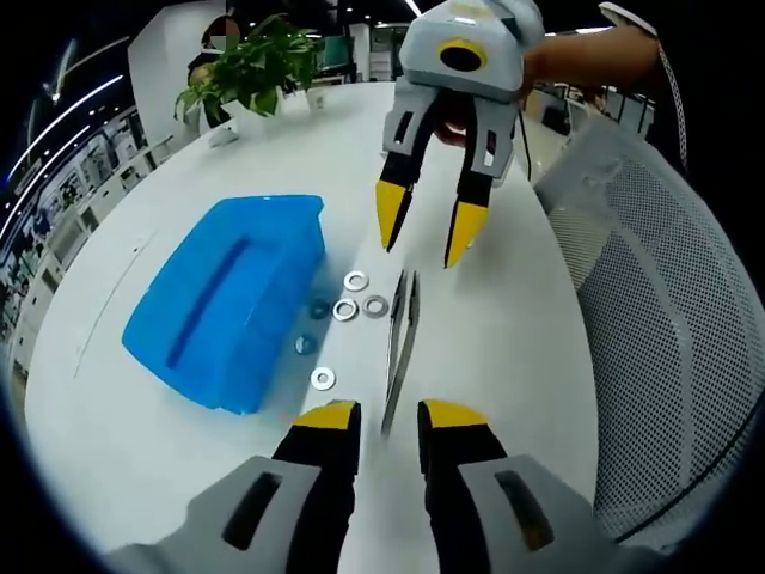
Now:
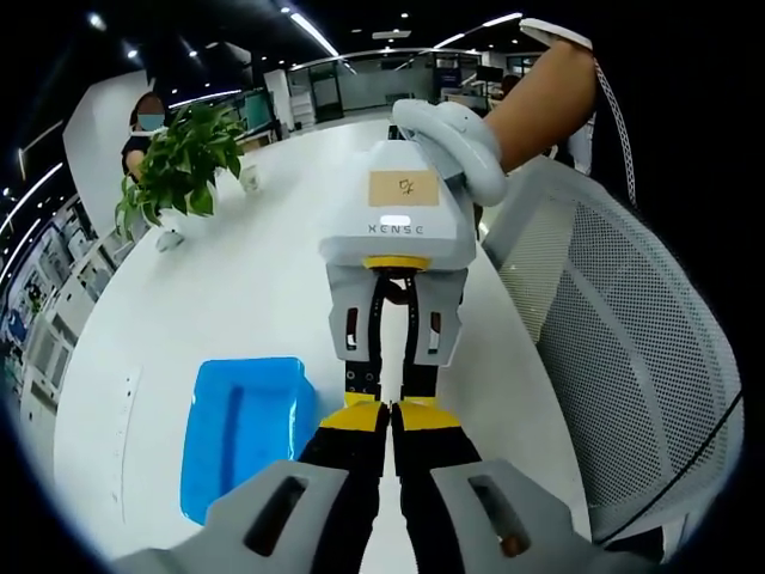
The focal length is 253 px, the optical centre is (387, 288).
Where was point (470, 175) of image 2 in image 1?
[515, 14]
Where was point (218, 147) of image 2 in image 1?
[295, 57]
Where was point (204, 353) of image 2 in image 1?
hidden
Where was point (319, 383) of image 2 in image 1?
[332, 244]
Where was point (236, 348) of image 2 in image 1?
hidden
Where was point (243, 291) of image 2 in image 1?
[284, 172]
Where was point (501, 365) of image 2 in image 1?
[533, 282]
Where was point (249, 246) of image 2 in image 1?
[301, 145]
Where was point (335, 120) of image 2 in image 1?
hidden
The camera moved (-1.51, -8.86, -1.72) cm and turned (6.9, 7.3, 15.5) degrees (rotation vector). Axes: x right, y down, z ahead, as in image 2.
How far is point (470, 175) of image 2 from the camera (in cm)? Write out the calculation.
In image 1: (515, 14)
Lens distortion: too large to triangulate
Depth by eye ≈ 8.8 cm
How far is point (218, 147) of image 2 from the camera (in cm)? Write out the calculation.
In image 1: (295, 57)
Lens distortion: too large to triangulate
Depth by eye ≈ 39.7 cm
